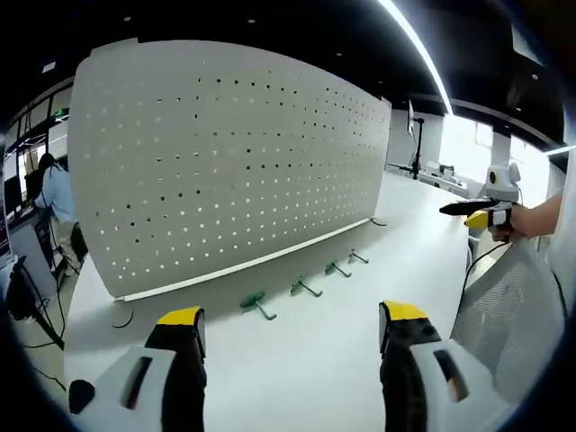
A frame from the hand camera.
From the lens, the spot at (238, 330) is about 21.6 centimetres away.
The distance between the lens and the large white perforated mounting plate @ (234, 162) is 25.7 centimetres.
Between the spot at (431, 116) and the white table @ (315, 369), the one that lies farther from the camera is the spot at (431, 116).
Taking the spot at (221, 344) as the reference, the spot at (306, 148) is farther away by 13.5 centimetres.
